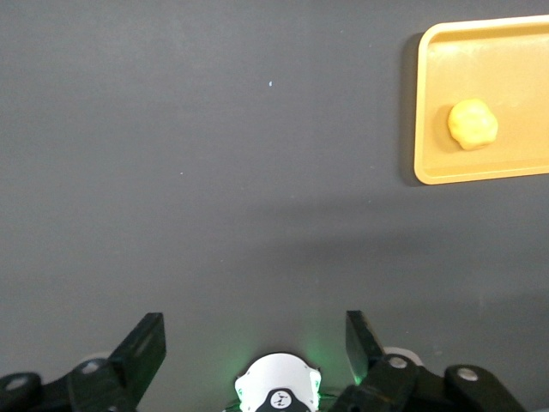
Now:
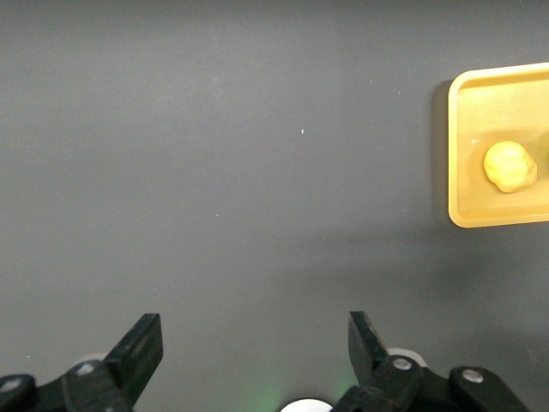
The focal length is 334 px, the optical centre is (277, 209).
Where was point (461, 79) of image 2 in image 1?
[432, 32]
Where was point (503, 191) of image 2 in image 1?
[465, 149]
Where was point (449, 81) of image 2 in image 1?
[420, 33]
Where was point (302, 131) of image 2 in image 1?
[270, 84]
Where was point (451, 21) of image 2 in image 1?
out of view
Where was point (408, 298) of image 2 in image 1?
[374, 254]
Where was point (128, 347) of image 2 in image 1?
on the gripper
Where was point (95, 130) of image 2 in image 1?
[37, 76]
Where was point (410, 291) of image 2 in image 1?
[376, 247]
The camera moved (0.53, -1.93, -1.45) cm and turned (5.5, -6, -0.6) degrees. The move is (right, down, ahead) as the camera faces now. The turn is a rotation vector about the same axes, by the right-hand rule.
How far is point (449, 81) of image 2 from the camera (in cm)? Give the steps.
Same point in image 1: (420, 33)
Lens distortion: small
Corrected for the turn = (420, 33) rotated by (-5.5, 6, 0.6) degrees = (457, 66)
Parallax in y = 66 - 81 = -15 px
Pixels from centre = 66 - 209 = -143 px
Depth = (focal length * move down - pixels from centre * move ahead) / parallax = (334 * (-1.93) - (-143) * (-1.45)) / (-15) = (-644.62 - 207.35) / (-15) = -851.97 / (-15) = 56.8 cm
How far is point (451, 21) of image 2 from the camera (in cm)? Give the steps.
Same point in image 1: out of view, so can't triangulate
Depth by eye: about 54.6 cm
